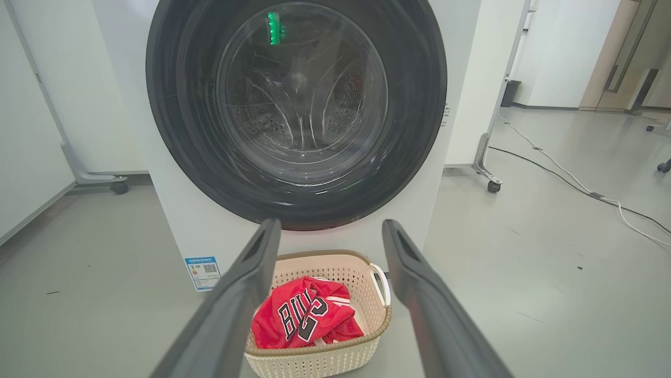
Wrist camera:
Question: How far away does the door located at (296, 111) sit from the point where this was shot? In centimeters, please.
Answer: around 47.2 cm

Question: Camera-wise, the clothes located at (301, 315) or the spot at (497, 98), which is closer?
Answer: the clothes located at (301, 315)

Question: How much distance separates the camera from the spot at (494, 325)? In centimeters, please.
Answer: around 55.5 cm

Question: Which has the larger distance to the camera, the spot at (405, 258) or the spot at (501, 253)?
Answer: the spot at (501, 253)

